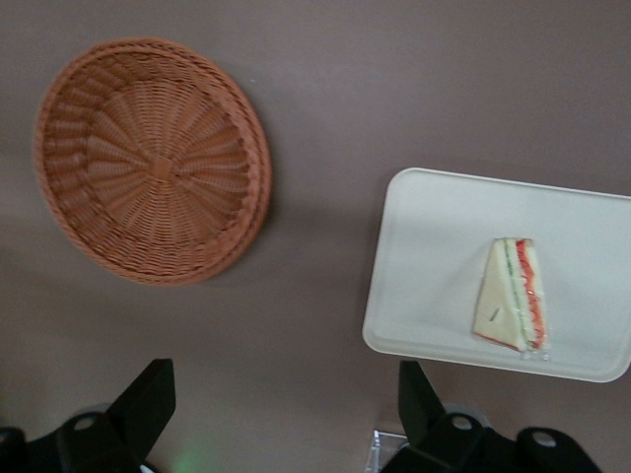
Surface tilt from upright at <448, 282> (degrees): 89
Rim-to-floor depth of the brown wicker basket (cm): 4.4
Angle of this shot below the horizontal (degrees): 75
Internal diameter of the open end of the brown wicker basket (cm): 27.3
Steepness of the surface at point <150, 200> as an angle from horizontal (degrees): 3
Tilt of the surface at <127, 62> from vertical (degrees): 31
